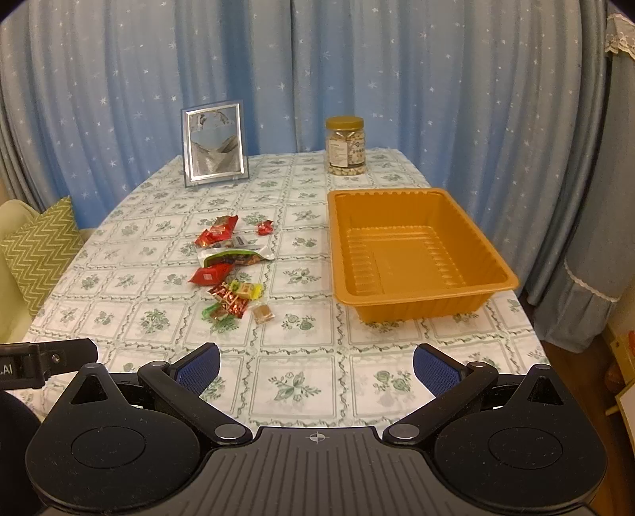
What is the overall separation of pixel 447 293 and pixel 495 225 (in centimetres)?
116.8

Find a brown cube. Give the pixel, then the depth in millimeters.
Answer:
(263, 313), 357 millimeters

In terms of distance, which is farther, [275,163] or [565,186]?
[565,186]

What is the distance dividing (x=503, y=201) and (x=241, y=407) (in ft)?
4.305

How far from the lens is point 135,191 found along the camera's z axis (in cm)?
74.2

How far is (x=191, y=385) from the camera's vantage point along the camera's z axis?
0.309 feet

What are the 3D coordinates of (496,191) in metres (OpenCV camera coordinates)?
(0.766, -0.353, 1.064)

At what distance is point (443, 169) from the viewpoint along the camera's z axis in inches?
39.68

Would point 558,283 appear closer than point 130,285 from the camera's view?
No

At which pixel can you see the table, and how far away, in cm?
[301,381], 29.2 cm

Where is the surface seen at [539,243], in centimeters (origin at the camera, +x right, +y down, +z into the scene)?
(103.8, -14.9, 109.6)

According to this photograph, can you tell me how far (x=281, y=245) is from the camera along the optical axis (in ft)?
1.594

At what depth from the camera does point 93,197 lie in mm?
1023

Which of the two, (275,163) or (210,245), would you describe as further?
(275,163)

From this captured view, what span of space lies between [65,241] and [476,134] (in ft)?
4.997

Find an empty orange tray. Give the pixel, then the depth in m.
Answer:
[417, 293], 0.290 m

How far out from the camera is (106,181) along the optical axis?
966 millimetres

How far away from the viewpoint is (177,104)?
802 mm

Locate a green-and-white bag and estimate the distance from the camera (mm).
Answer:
[234,256], 426 mm

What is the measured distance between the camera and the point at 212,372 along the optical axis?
4.39 inches

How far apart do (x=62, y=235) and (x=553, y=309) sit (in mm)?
2084
